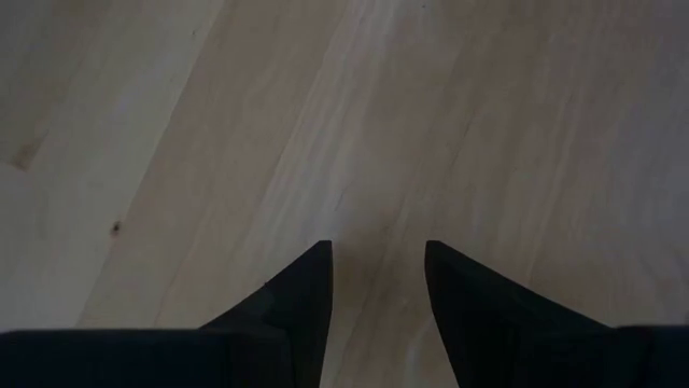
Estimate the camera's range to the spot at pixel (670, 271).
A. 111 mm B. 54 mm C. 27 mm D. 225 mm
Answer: A
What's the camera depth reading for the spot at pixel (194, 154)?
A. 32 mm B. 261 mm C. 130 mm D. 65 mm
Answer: C
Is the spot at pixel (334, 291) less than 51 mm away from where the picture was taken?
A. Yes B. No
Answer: B
